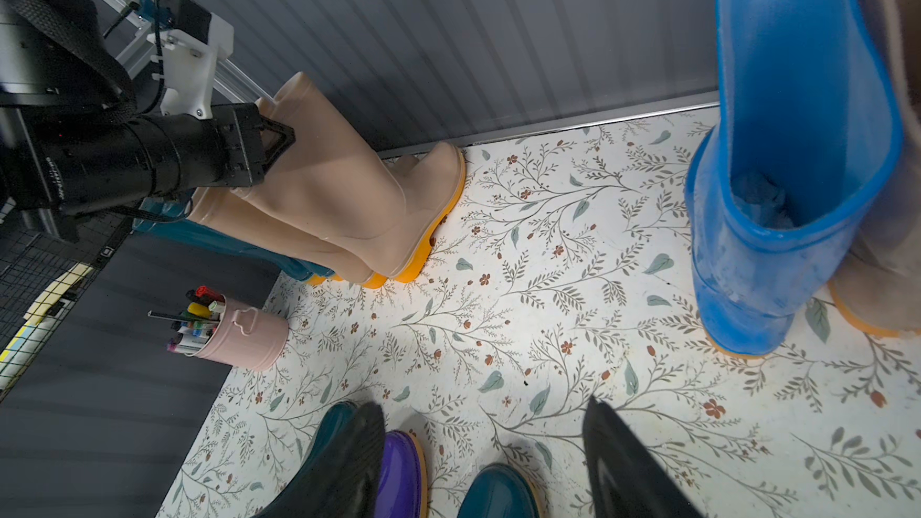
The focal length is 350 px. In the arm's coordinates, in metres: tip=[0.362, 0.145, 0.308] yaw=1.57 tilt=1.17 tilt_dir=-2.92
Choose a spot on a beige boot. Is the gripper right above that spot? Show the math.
Beige boot: pixel (330, 189)
Where the gripper would land: (646, 485)
Gap right in the image ≈ -0.253 m
Gap up in the image ≈ 0.255 m
Image right, in the arm's axes = (cos(yaw), sin(yaw)) = (cos(1.57), sin(1.57)) = (0.001, 1.000)
Image up, in the arm's axes = (-sin(yaw), cos(yaw)) = (-1.000, 0.001)
Move = gap right · image right + gap up · image up = -0.253 · (0.001, 1.000) + 0.255 · (-1.000, 0.001) = (-0.255, -0.253) m
Target = tip + move = (0.362, 0.145) + (-0.255, -0.253) = (0.107, -0.108) m
Length of the move = √((-0.255)² + (-0.253)²) = 0.359 m
Lined up (within 0.02 m)? 0.359 ≥ 0.02, so no
